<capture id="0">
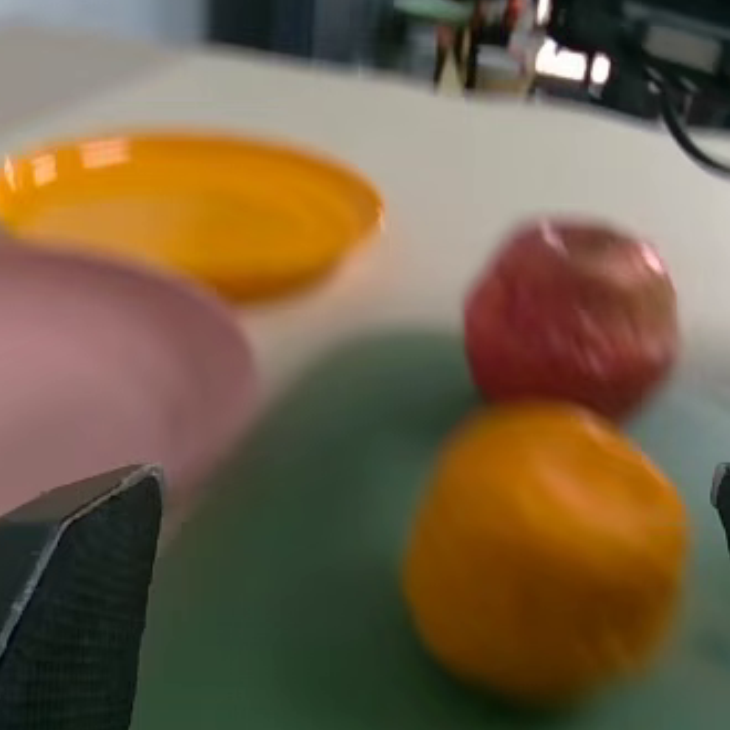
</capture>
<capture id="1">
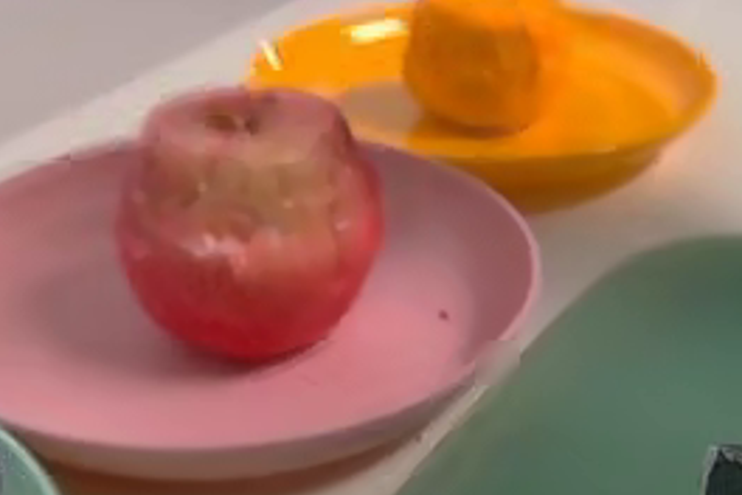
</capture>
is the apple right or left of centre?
left
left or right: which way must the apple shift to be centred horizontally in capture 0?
left
